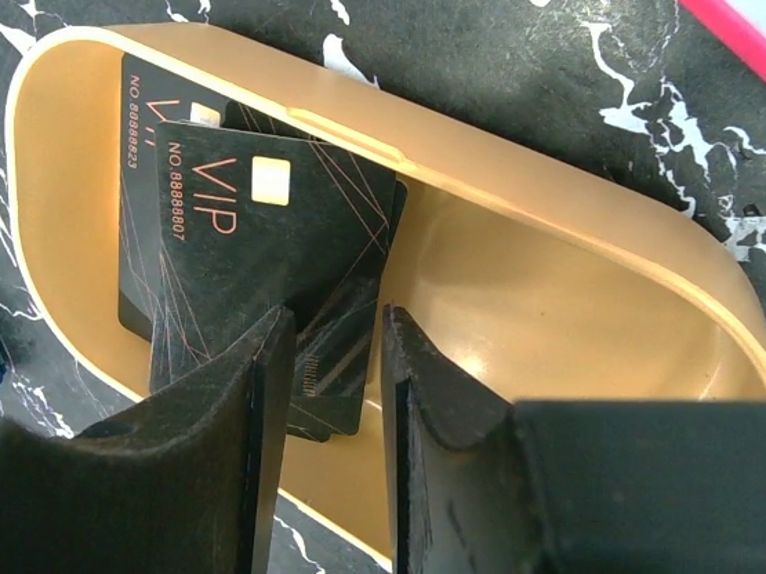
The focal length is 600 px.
In a right-to-left scan of the image, is the tan tray at pixel (565, 284) met after or before the midpoint?
before
Splitting the image down the middle and listing items per half, on which half's list, left or right, does the tan tray at pixel (565, 284) not appear?
left
